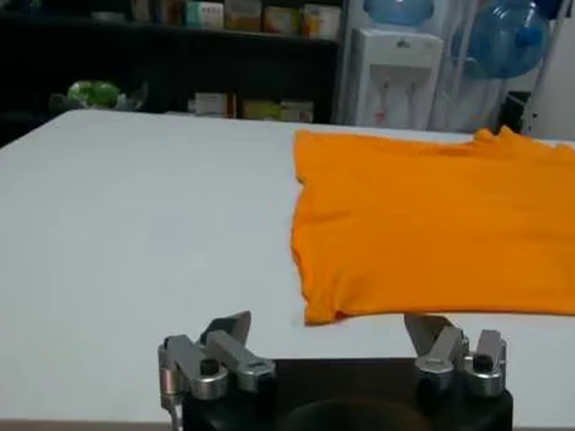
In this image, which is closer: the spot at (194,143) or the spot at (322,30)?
spot at (194,143)

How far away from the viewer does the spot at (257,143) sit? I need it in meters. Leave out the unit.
0.66

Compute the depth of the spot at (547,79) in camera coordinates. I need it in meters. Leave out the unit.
1.88

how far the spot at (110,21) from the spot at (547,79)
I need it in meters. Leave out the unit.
1.92

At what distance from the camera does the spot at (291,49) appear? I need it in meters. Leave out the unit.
1.81

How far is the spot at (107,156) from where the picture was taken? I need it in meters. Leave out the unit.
0.59

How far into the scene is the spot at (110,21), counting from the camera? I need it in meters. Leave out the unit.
1.58

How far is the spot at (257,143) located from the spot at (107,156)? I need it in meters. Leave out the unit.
0.22

